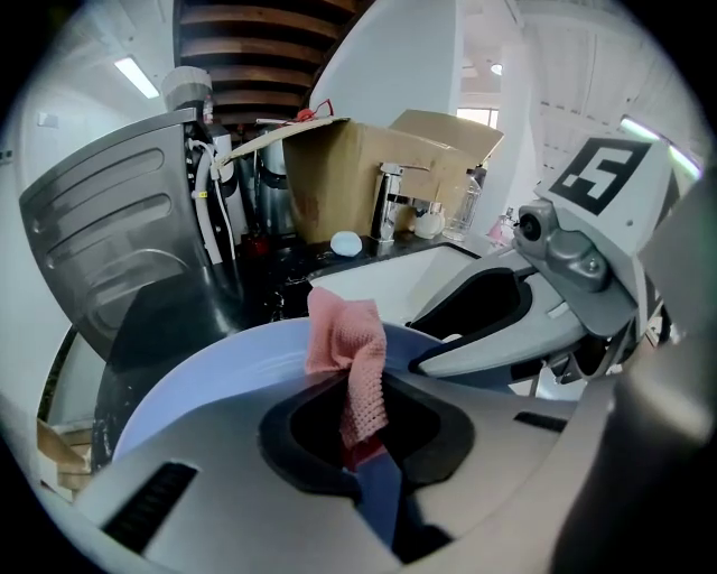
Euclidean the surface at (x=370, y=338)–the surface at (x=466, y=275) (cm): 9.4
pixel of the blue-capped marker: not in view
pink woven cloth pixel: (x=343, y=335)
